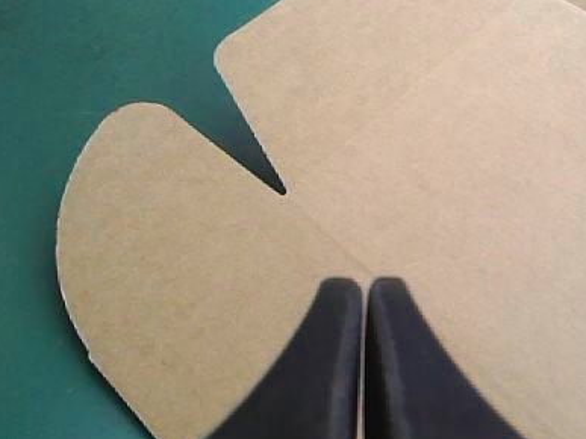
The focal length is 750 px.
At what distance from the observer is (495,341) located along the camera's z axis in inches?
11.02

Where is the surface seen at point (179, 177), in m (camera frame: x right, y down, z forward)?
(-0.051, -0.019, 0.344)

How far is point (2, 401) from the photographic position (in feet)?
0.966

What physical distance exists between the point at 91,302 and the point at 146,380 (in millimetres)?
46

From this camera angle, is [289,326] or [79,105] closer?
[289,326]

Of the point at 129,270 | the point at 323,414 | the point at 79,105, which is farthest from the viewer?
the point at 79,105

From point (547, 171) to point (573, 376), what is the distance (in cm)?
8.8

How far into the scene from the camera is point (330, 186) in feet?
1.072

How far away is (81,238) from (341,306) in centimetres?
25.8

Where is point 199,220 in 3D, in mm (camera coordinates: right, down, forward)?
(-40, 0, 331)

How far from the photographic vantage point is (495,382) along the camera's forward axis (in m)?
0.273

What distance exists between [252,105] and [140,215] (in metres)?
0.073

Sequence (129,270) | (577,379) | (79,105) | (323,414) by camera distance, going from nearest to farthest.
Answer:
(323,414)
(577,379)
(129,270)
(79,105)

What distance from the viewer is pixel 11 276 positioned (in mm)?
333

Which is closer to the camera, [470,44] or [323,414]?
[323,414]

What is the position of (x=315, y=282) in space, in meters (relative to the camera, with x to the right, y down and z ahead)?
(0.009, 0.025, 0.305)

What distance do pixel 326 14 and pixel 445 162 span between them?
0.115 meters

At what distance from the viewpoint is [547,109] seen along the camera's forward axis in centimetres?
32.9

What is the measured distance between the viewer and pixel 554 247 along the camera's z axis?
0.294 m

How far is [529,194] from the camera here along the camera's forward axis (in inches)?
12.14

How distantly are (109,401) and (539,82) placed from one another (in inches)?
8.99

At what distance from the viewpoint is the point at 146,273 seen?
329 mm
